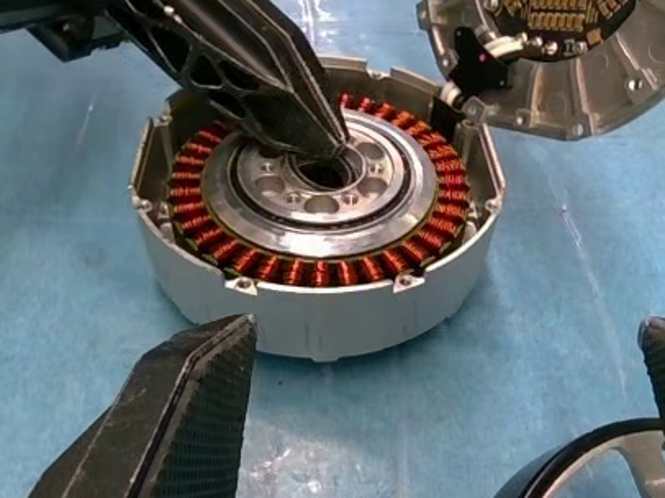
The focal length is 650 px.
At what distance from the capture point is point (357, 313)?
5.57 inches

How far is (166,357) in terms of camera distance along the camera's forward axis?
81mm

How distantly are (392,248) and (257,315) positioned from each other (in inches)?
1.42

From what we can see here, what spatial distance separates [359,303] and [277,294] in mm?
18

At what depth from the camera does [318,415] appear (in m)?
0.157

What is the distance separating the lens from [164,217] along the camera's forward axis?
16.3 cm

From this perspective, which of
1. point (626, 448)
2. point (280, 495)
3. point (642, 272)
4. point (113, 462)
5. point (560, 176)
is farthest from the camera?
point (560, 176)

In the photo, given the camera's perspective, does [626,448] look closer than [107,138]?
Yes

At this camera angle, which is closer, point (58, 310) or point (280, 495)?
point (280, 495)

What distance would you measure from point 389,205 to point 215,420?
0.090m

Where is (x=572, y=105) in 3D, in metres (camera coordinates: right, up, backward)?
(0.059, 0.035, -0.156)

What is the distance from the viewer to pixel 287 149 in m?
0.168

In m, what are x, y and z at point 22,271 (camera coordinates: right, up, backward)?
(-0.088, -0.007, -0.188)

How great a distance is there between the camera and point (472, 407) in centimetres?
15.9

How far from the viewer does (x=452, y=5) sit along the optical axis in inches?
7.19

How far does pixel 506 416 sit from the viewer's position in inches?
6.19

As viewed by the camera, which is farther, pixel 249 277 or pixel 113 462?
pixel 249 277

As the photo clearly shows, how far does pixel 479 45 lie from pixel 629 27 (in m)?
0.042

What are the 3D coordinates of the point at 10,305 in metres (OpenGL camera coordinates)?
(-0.087, -0.016, -0.180)

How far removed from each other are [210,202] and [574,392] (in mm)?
104

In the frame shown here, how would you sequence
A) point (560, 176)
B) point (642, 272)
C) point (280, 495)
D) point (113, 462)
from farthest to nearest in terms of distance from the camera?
point (560, 176), point (642, 272), point (280, 495), point (113, 462)

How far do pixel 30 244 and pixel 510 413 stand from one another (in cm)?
14.4

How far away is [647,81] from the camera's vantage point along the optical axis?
0.457 feet
